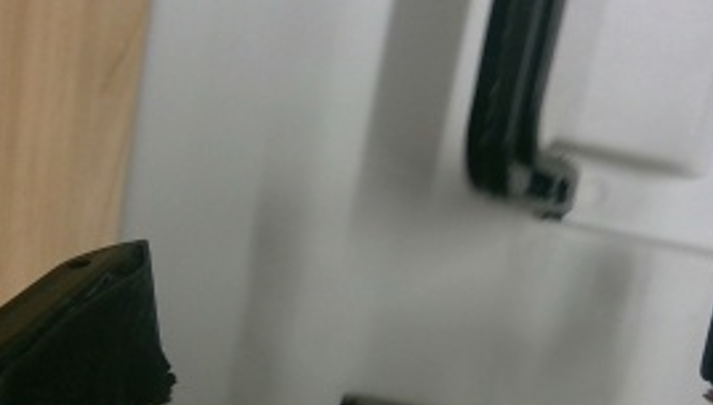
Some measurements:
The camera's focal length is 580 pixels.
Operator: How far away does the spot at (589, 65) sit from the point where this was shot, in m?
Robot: 0.119 metres.
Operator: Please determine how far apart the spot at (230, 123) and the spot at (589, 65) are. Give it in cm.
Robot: 7.5 centimetres.
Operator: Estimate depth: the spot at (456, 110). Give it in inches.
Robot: 4.7 inches.
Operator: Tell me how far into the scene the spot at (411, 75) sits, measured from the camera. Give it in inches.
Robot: 4.8 inches.
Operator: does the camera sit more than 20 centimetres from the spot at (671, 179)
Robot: No.
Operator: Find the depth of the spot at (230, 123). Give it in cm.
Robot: 12.5 centimetres.
